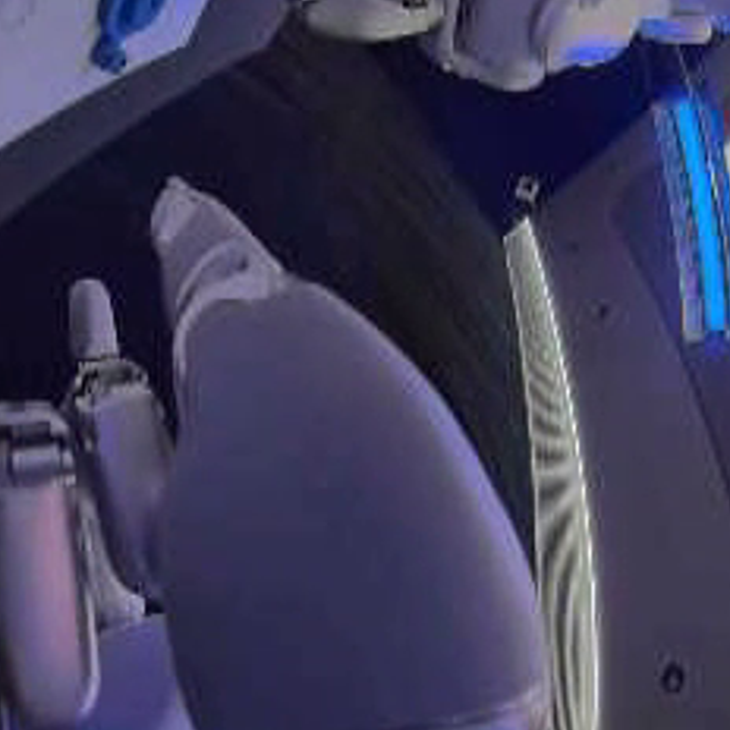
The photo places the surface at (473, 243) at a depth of 2.3 m.
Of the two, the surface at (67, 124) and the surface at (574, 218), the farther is the surface at (574, 218).
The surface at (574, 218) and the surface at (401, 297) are 1.6 m apart.
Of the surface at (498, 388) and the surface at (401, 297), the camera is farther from the surface at (498, 388).
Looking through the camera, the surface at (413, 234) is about 1.8 m away.
